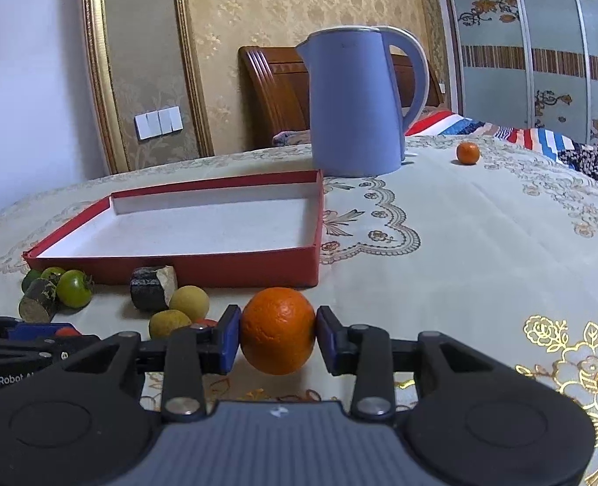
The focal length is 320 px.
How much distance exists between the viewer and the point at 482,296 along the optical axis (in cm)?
20.5

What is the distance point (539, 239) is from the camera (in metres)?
0.258

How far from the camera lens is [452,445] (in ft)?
0.143

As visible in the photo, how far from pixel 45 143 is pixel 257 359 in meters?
1.175

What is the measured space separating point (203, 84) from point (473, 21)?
10.360ft

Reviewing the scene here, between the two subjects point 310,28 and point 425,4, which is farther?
point 425,4

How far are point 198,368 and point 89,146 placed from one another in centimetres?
120.7

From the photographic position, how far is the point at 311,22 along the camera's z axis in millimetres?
1436

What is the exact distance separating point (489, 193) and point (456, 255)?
17.9 centimetres

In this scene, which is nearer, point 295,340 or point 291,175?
point 295,340

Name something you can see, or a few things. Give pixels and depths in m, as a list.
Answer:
- small orange (468, 153): 0.485 m

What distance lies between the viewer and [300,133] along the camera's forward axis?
1.275m

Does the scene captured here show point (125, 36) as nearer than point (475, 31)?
Yes

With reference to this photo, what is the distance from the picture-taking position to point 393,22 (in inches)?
74.79

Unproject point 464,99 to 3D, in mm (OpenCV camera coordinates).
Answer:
(1870, -1567, 3037)

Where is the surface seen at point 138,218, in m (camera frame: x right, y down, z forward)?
(-0.224, -0.033, 0.417)

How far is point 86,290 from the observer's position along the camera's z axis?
0.242m

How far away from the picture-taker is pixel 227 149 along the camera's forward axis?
1.307m
